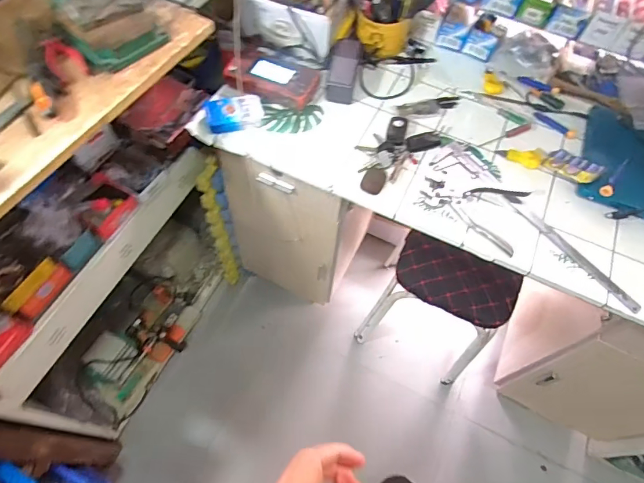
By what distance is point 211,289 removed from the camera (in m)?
1.350

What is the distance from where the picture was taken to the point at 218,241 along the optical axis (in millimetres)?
1147

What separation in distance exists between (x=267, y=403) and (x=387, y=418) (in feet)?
1.155

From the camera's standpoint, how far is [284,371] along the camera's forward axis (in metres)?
1.267

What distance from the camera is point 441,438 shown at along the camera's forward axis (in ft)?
3.913

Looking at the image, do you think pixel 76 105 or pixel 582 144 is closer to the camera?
pixel 76 105

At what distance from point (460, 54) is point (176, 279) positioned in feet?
3.149

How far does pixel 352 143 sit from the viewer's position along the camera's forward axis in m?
0.778

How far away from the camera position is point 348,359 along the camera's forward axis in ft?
4.171

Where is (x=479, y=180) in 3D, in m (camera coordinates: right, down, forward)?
(0.276, -0.107, 0.737)

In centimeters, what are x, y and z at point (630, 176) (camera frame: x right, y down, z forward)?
(53.3, -11.2, 72.5)

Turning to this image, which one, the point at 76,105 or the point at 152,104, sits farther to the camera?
the point at 152,104

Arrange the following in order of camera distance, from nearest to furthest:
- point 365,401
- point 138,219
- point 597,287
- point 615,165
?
point 597,287, point 615,165, point 138,219, point 365,401

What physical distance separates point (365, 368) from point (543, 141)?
31.22 inches

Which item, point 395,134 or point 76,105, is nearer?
point 76,105

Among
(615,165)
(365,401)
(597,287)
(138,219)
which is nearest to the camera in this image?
(597,287)

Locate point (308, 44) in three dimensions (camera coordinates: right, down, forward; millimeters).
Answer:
(-27, -385, 821)

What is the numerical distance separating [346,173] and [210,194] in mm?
366

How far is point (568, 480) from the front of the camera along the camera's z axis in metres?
1.131

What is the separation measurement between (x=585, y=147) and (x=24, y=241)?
39.68 inches

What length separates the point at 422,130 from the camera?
790mm

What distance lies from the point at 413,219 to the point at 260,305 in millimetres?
783

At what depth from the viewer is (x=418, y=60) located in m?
0.880
